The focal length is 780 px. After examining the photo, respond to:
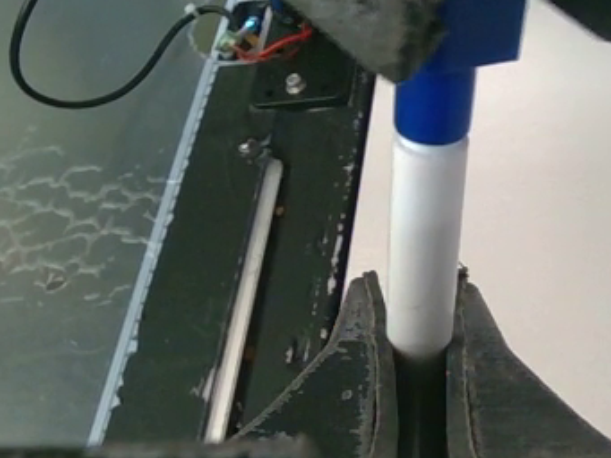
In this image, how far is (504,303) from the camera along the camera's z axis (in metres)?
0.401

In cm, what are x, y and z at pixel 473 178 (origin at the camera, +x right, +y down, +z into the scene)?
(10.1, -3.0, 45.1)

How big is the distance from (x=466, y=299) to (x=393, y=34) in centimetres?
6.9

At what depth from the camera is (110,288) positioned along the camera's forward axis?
49.9 cm

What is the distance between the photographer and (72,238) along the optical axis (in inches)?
21.01

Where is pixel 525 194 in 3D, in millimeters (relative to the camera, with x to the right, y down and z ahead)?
(127, -20, 432)

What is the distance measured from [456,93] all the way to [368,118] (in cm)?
43.2

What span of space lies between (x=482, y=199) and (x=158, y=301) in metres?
0.201

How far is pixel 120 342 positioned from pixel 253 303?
0.081m

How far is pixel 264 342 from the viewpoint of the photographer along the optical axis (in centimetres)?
44.1

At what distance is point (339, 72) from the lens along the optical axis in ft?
1.728

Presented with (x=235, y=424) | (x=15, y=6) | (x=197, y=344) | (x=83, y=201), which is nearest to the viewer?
(x=235, y=424)

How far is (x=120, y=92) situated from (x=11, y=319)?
18.4 cm

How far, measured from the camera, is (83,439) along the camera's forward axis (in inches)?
17.65

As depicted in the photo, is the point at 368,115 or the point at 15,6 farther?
the point at 15,6

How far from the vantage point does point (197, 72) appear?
58.2 centimetres

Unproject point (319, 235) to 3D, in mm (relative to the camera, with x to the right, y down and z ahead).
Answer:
(10, 4, 467)

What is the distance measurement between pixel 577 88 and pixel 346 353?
402 mm

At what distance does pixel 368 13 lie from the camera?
0.071 metres

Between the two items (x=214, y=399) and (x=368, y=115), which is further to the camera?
(x=368, y=115)

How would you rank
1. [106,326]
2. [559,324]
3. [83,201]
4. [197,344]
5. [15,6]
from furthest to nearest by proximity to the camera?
[15,6] > [83,201] > [106,326] > [197,344] > [559,324]

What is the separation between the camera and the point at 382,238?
0.451 meters

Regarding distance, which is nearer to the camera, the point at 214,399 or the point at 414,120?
the point at 414,120
